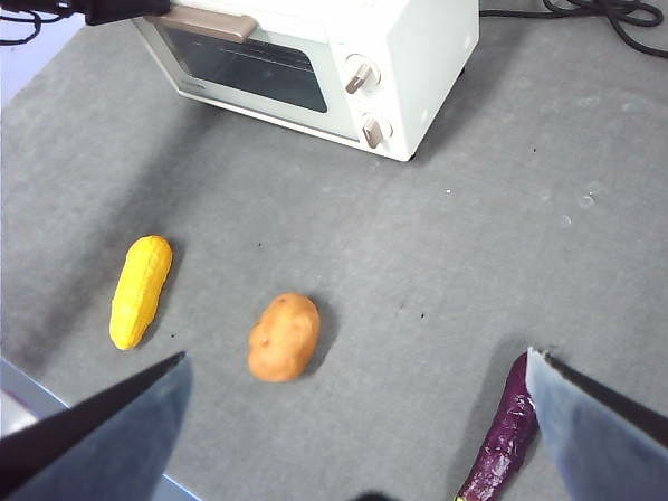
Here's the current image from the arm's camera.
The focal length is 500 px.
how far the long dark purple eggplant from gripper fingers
0.331 metres
